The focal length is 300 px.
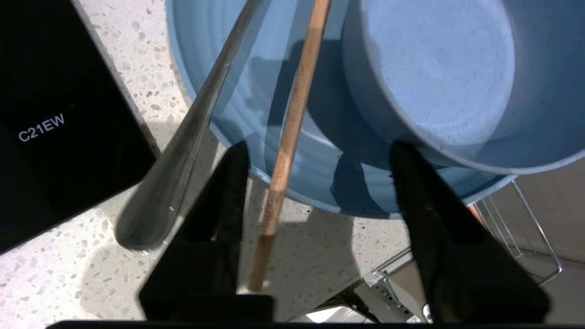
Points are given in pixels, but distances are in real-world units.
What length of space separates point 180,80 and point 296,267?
11.6 centimetres

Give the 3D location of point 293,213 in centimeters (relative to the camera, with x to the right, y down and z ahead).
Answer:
(0.1, 2.3, 15.4)

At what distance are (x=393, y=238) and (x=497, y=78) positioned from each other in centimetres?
9.9

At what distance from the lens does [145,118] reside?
0.152 metres

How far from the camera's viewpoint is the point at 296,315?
152 millimetres

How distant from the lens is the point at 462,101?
0.494 ft

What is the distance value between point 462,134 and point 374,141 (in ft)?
0.145

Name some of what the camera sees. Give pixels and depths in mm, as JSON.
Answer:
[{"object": "pale blue round plate", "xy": [256, 105], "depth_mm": 147}, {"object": "light wooden chopstick", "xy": [288, 146], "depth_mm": 119}]

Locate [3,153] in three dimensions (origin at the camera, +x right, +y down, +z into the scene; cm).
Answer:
(-13.5, -0.8, 13.7)

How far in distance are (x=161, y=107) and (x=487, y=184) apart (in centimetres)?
16.4

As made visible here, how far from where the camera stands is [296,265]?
0.153 metres

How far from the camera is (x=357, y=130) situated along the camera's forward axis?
151 mm

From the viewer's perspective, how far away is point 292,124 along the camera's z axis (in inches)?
4.68

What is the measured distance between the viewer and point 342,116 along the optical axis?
0.493 feet

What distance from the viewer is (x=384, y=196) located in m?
0.142
